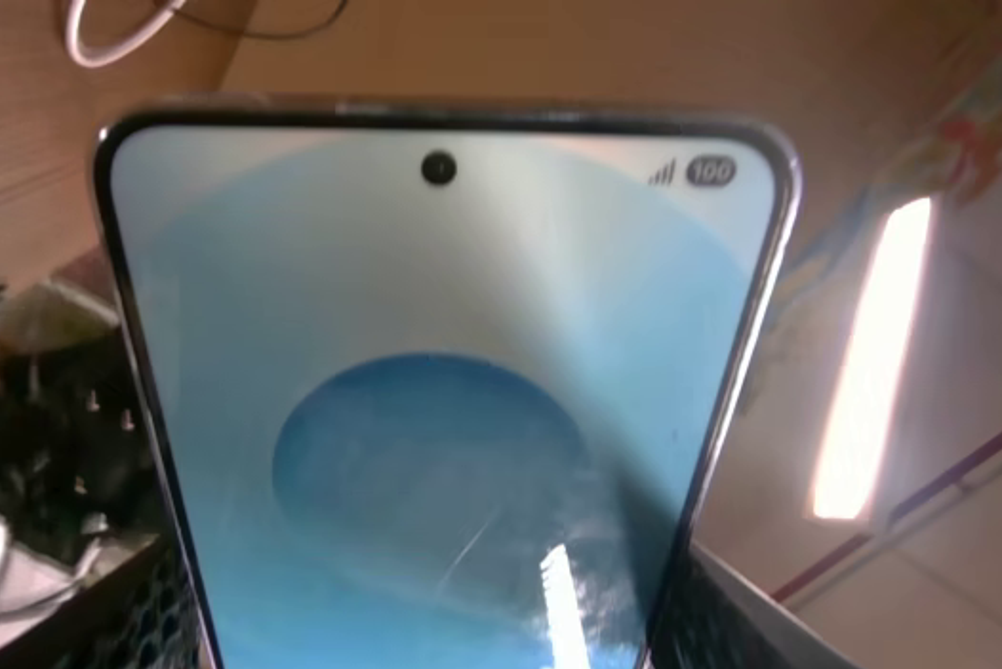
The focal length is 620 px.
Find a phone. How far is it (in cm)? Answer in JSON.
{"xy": [440, 294], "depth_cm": 6.7}
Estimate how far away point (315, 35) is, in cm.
77.3
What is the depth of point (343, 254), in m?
0.07
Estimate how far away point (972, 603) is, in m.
2.01
